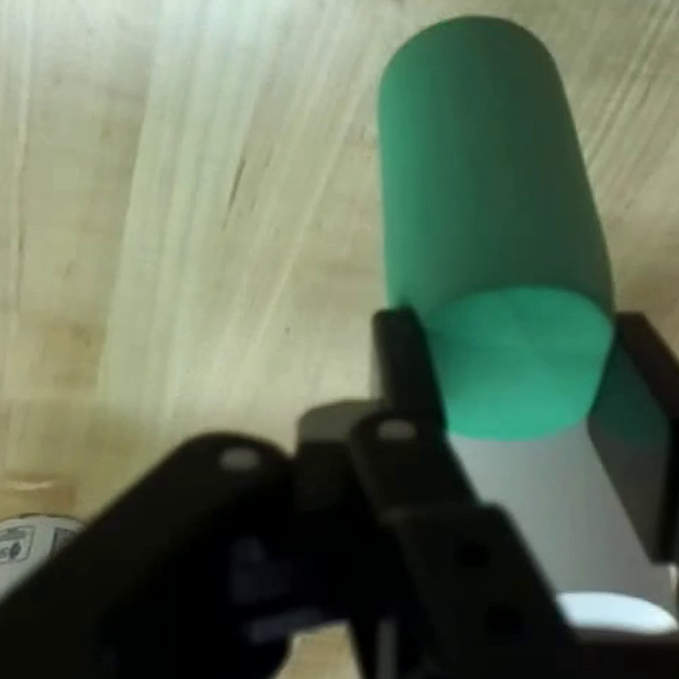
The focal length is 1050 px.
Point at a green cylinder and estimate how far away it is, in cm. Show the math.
Location: (495, 243)
Edges: (383, 233), (599, 223)
Span in pixels = sqrt((599 - 383)**2 + (233 - 223)**2) = 216 px
Actual span ~ 3.6 cm
Depth = focal length * actual span / span in pixels = 1050 * 3.6 / 216 = 17.5 cm
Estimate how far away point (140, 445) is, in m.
0.378
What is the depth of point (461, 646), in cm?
8.4
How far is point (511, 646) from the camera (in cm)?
8.3
